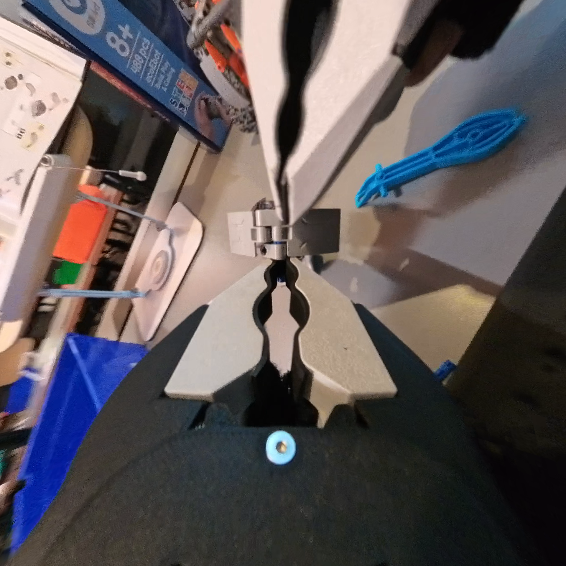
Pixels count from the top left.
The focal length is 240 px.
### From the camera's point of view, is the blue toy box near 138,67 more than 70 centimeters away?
No.

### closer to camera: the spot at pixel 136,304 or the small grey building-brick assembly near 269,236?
small grey building-brick assembly near 269,236

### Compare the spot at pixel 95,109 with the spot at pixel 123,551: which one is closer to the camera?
spot at pixel 123,551

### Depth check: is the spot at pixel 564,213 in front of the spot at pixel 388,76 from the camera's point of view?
No.

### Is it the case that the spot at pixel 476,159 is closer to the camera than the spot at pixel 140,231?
Yes.

